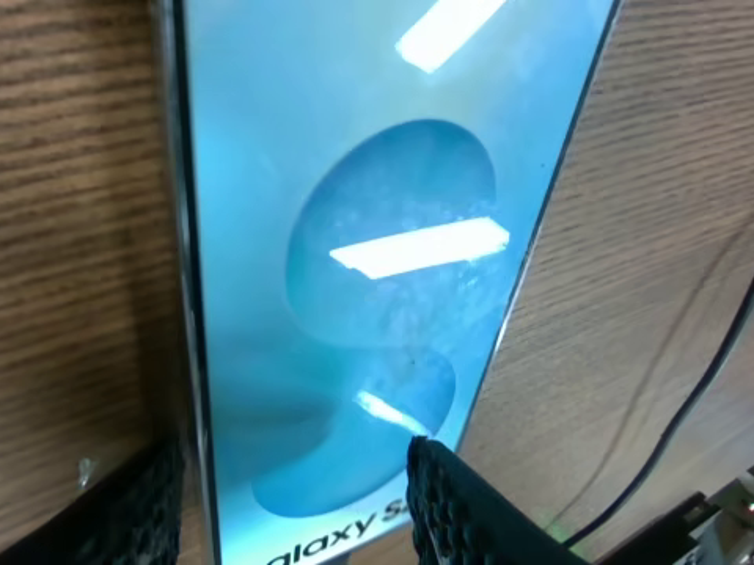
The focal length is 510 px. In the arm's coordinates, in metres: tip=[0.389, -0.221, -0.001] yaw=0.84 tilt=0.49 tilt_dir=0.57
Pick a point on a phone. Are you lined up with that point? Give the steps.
Phone: at (373, 115)
Where the gripper would land: (283, 441)
Offset right in the image ≈ 0.013 m
Offset up in the image ≈ 0.062 m
Image right, in the arm's axes = (cos(yaw), sin(yaw)) = (cos(0.84), sin(0.84)) = (0.667, 0.745)
Image up, in the arm's axes = (-sin(yaw), cos(yaw)) = (-0.745, 0.667)
Move = offset right × image right + offset up × image up = 0.013 × (0.667, 0.745) + 0.062 × (-0.745, 0.667) = (-0.038, 0.051) m
Goal = tip + move = (0.389, -0.221) + (-0.038, 0.051) = (0.351, -0.170) m
Length of the move = √((-0.038)² + 0.051²) = 0.064 m
Lined up (within 0.02 m)? 0.064 ≥ 0.02, so no
